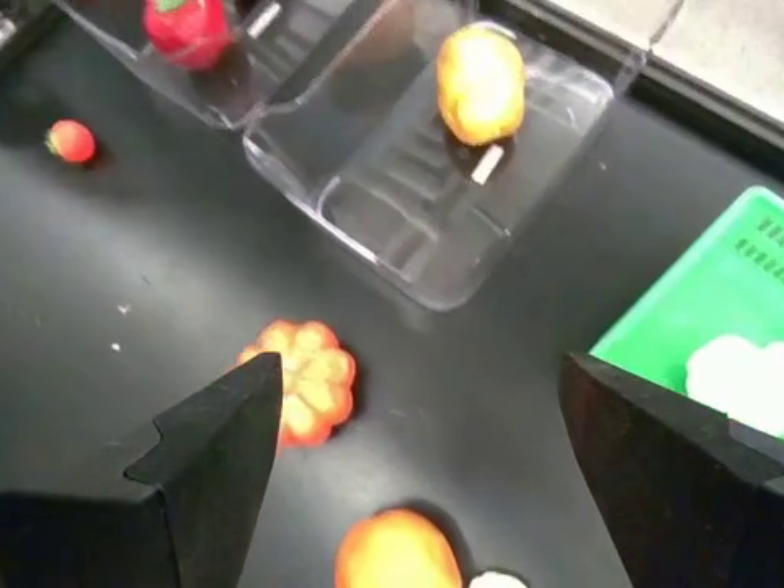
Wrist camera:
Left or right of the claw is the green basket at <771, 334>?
Right.
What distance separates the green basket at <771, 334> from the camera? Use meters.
0.342 meters.
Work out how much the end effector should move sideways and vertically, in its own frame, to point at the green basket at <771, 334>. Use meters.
0.240 meters right / 0.089 meters down.
